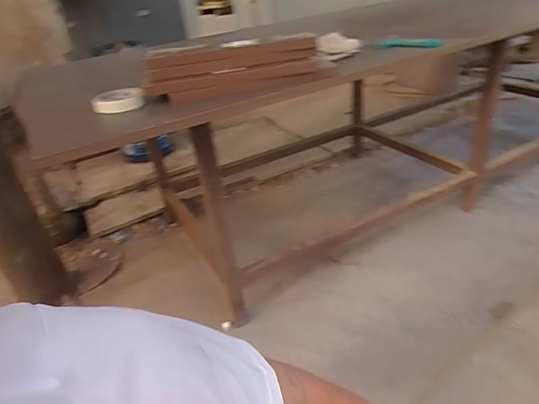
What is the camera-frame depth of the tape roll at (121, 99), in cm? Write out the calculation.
Edges: (91, 105), (144, 96)
Actual span across the line of sight ≈ 10.2 cm
Span in the image = √((144 − 91)² + (105 − 96)²) = 54 px
Focal length ≈ 390 px
Distance from the camera = focal length × actual span / span in the image = 390 × 10.2 / 54 = 73.7 cm
